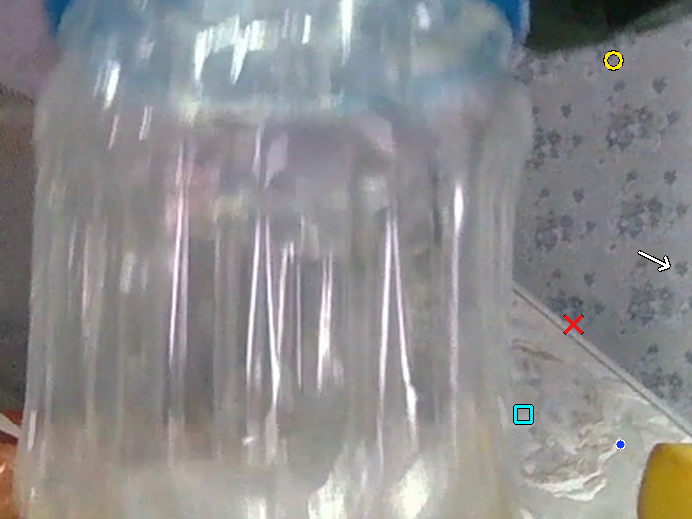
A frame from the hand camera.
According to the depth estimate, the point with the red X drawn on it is seventy-six centimetres from the camera.
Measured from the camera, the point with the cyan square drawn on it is fifty-five centimetres away.
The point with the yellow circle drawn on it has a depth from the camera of sixty-six centimetres.
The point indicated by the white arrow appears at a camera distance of sixty-eight centimetres.
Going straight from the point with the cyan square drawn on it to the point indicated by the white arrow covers twenty-four centimetres.
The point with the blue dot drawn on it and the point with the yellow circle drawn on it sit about thirty-five centimetres from each other.
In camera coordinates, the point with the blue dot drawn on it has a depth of fifty-seven centimetres.
